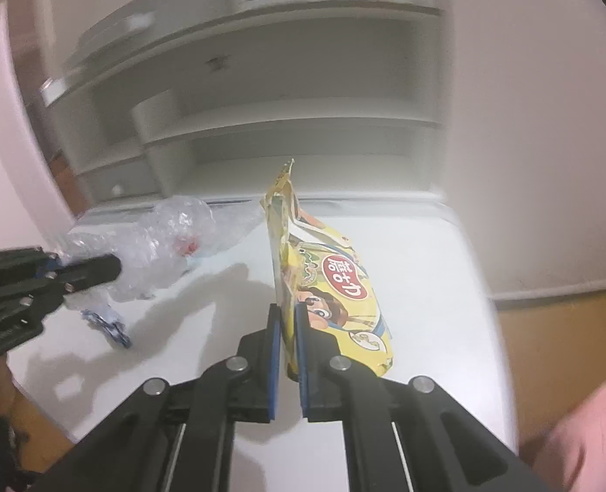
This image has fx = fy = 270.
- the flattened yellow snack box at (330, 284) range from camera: 15.3 cm
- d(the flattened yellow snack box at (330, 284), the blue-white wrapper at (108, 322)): 25.8 cm
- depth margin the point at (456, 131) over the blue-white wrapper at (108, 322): 25.1 cm
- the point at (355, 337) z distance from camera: 13.2 cm
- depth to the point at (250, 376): 7.4 cm
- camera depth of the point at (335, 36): 35.5 cm
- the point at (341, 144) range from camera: 50.5 cm
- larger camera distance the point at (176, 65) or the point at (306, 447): the point at (176, 65)
